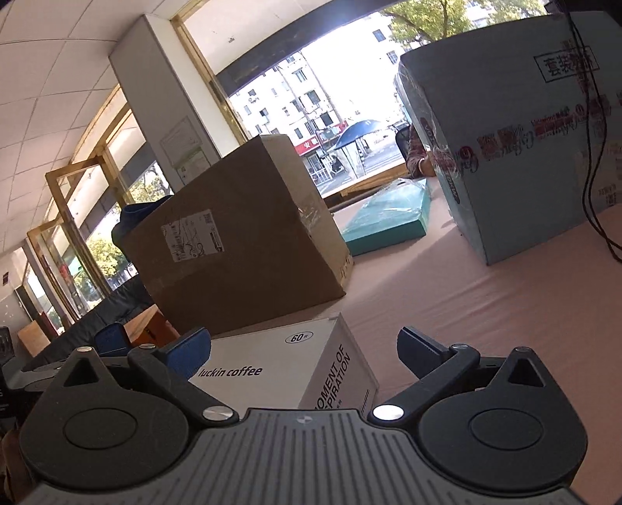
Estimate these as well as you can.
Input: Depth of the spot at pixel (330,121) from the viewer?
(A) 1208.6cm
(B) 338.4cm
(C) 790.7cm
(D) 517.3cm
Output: B
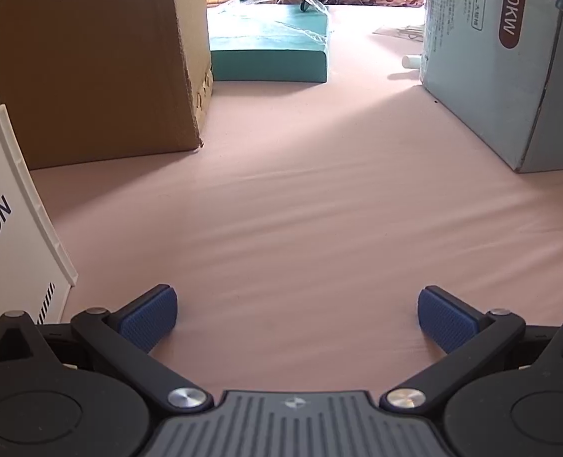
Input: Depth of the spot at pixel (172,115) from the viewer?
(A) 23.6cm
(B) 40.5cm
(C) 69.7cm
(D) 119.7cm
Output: A
